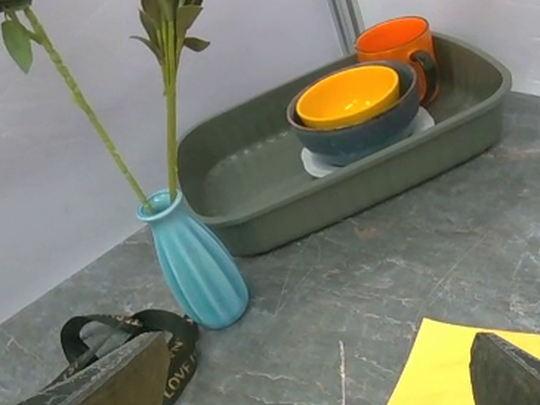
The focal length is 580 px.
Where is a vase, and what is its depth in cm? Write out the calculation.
Pixel: (201, 274)
Endpoints: (154, 193), (231, 325)
Apparent size = sqrt((231 - 154)^2 + (325 - 193)^2) = 153 px
True size ≈ 12.8 cm
Depth = focal length * true size / apparent size = 580 * 12.8 / 153 = 48.5 cm
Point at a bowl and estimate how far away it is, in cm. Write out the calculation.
Pixel: (349, 96)
Endpoints: (299, 116), (398, 79)
Apparent size = sqrt((398 - 299)^2 + (116 - 79)^2) = 106 px
True size ≈ 11.0 cm
Depth = focal length * true size / apparent size = 580 * 11.0 / 106 = 60.2 cm
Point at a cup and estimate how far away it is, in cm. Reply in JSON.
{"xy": [395, 40], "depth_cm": 66.7}
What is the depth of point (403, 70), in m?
0.603
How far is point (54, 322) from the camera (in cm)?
60.1
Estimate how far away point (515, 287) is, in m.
0.441
